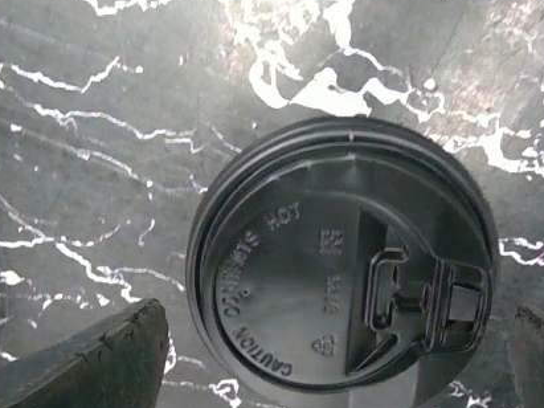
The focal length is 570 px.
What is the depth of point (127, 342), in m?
0.119
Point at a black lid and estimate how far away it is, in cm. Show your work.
Position in the image: (342, 241)
Opposite edges: (190, 244), (491, 287)
Span in the image = √((491 − 190)² + (287 − 244)²) = 304 px
Actual span ≈ 8.1 cm
Distance = focal length × actual span / span in the image = 570 × 8.1 / 304 = 15.2 cm
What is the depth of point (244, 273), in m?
0.150
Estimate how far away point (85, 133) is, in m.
0.242
